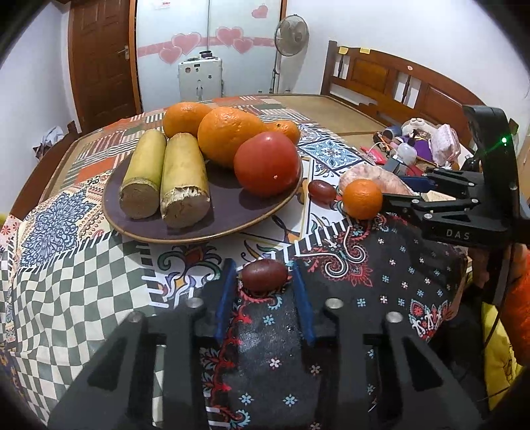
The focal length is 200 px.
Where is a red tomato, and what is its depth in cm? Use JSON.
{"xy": [267, 160], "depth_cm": 13.2}
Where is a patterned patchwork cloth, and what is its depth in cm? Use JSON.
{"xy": [98, 274], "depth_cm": 11.2}
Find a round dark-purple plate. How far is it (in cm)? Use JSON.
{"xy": [234, 209], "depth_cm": 15.3}
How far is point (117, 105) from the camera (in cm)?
172.3
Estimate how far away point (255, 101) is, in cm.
110.7
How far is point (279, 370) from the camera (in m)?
0.083
